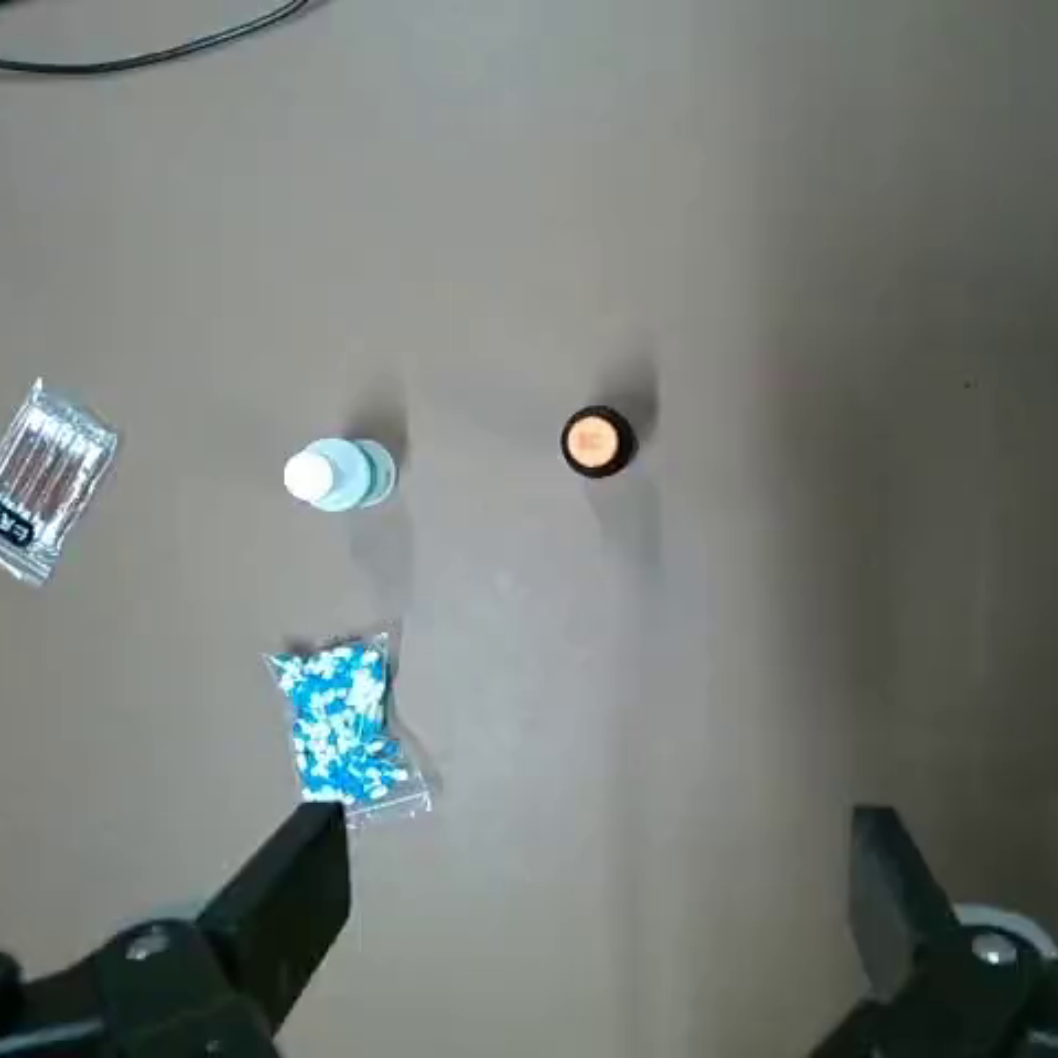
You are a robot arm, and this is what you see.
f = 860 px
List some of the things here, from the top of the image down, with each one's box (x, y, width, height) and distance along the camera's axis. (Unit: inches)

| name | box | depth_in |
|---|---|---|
| black cylindrical container | [560, 406, 79, 72] | 20.0 |
| white bottle | [284, 439, 113, 75] | 20.3 |

